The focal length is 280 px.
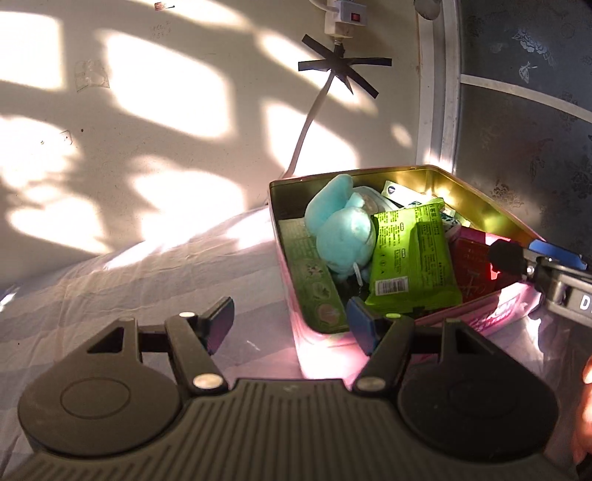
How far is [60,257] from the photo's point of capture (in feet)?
1.223

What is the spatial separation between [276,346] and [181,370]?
0.186m

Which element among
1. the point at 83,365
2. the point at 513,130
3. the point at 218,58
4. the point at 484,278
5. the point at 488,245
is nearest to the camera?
the point at 83,365

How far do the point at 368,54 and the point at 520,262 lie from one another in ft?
1.661

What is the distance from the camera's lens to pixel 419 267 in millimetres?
223

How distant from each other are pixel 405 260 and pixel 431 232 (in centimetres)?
3.9

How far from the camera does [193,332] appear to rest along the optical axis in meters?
0.086

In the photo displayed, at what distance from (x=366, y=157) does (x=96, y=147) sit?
52.6 centimetres

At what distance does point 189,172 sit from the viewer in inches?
16.75

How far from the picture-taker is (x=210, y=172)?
1.451 ft

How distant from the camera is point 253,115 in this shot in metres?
0.426

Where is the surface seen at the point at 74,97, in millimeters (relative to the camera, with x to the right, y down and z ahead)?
(-320, -210, 277)

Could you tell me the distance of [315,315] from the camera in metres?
0.225

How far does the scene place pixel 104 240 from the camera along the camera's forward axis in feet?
1.330

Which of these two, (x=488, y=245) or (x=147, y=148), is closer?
(x=488, y=245)

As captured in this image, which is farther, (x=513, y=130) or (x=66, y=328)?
(x=513, y=130)

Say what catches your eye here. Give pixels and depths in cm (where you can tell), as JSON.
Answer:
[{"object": "striped cloth", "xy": [130, 281], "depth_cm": 33.4}, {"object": "pink tin box", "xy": [371, 174], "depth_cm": 42.9}, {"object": "red box", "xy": [472, 259], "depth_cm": 24.5}, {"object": "green wipes pack", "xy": [411, 259], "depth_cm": 23.2}, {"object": "teal plush toy", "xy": [342, 229], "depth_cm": 25.5}, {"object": "patterned dark glass panel", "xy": [525, 111]}]

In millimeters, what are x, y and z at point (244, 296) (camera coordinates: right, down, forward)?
(-49, 64, 299)
